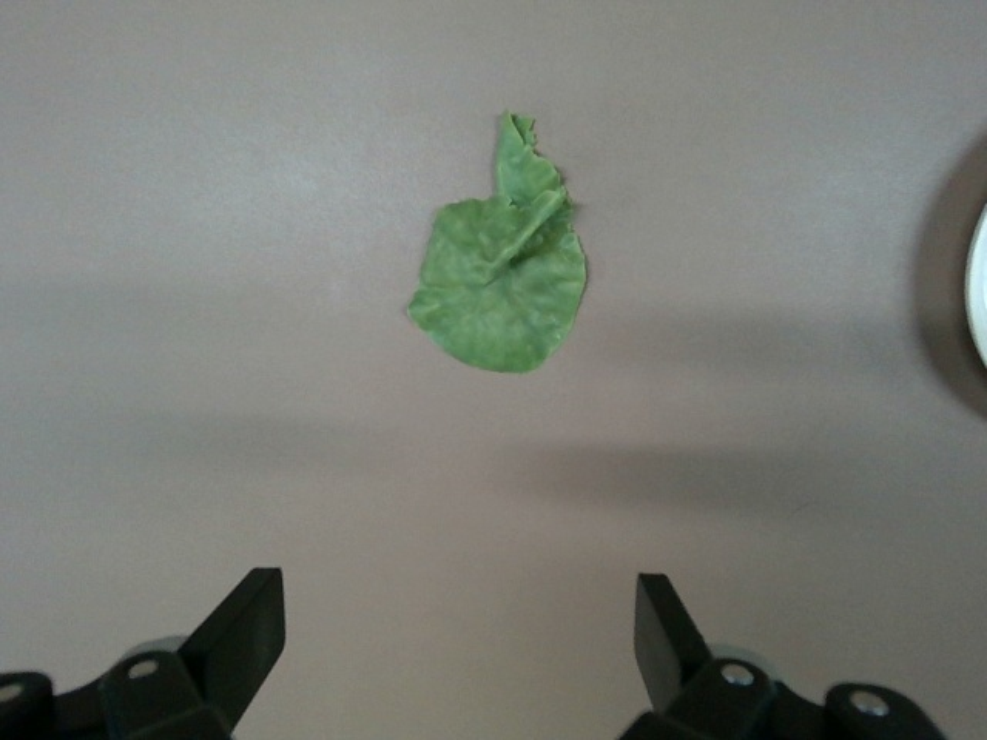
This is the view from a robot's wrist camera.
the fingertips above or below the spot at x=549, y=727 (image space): Above.
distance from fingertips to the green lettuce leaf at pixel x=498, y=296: 21.7 cm.
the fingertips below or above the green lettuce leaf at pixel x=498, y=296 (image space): Below.
